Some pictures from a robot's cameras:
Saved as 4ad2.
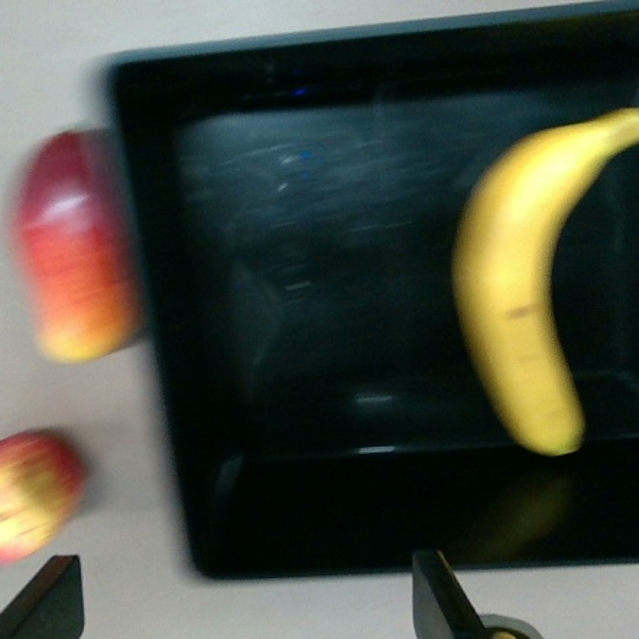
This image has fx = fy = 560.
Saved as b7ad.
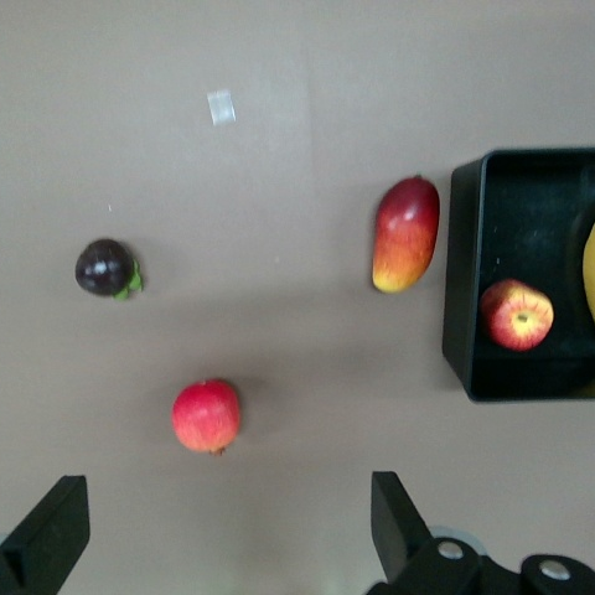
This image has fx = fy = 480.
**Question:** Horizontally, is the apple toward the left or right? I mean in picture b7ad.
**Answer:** right

